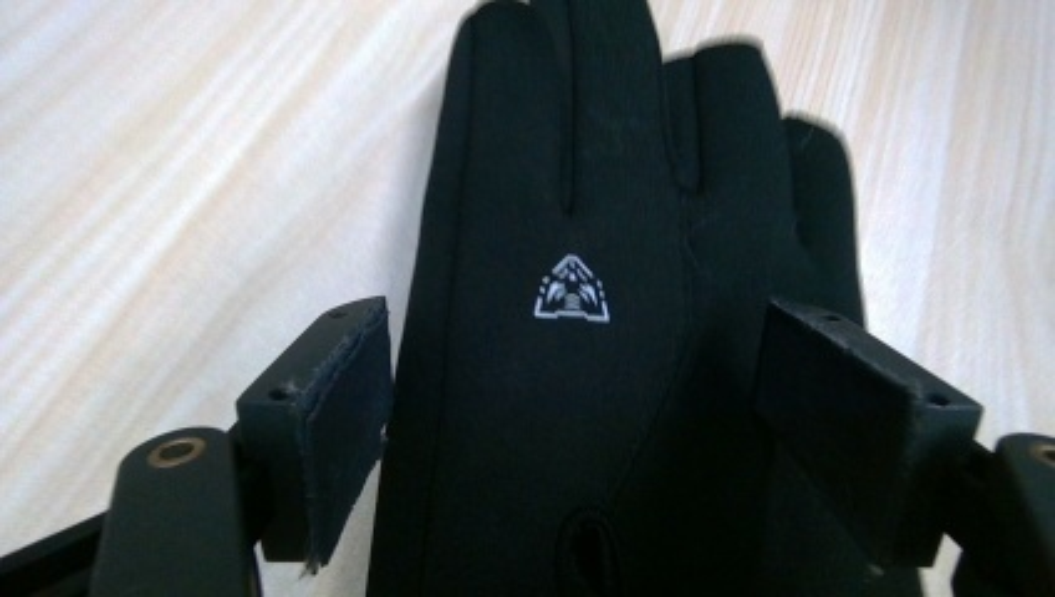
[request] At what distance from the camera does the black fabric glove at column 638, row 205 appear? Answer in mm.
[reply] 116 millimeters
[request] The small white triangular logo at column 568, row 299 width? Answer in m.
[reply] 0.012 meters
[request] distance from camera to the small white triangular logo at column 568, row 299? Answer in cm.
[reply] 10.1 centimeters
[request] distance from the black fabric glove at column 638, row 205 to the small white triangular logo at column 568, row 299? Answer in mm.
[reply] 30 millimeters
